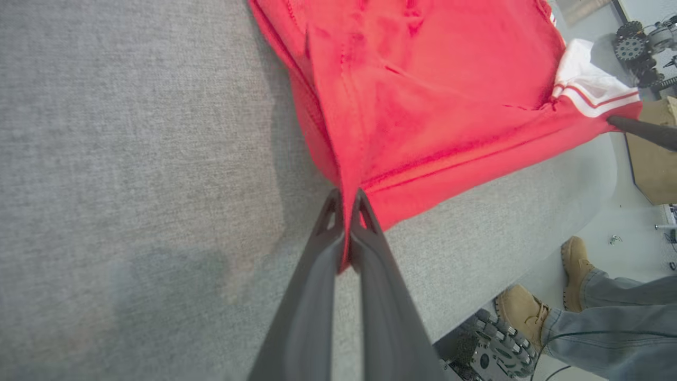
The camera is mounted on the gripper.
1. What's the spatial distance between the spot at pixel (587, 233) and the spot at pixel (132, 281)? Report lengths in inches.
60.6 inches
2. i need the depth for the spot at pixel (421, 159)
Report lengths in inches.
6.8 inches
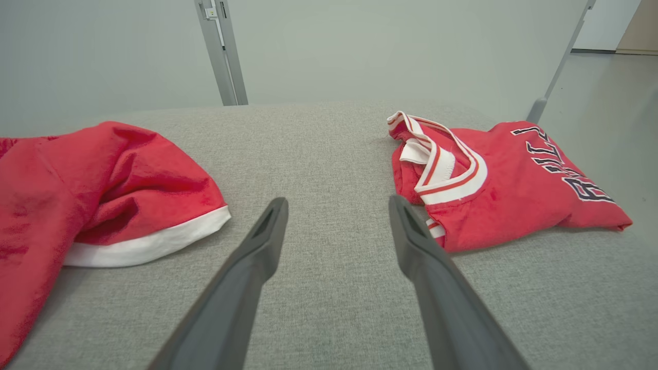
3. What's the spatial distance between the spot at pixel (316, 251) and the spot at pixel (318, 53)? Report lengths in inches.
25.3 inches
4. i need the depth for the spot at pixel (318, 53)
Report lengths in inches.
27.1 inches
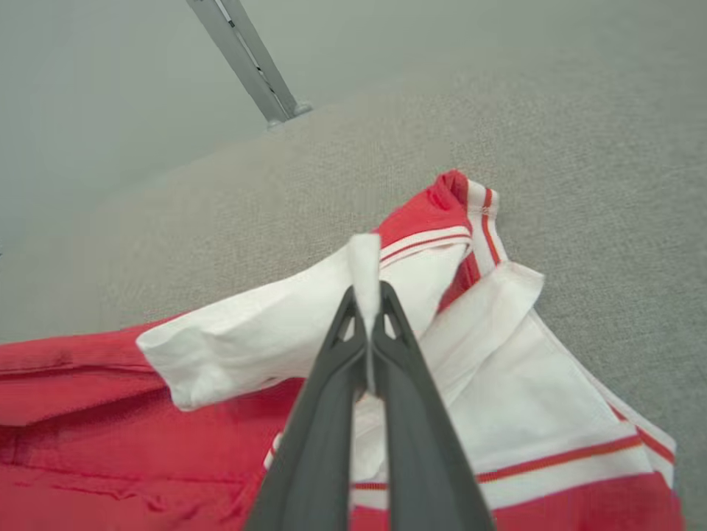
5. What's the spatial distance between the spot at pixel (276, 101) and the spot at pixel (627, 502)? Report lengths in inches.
30.2 inches
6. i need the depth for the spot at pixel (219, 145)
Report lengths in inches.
30.6 inches
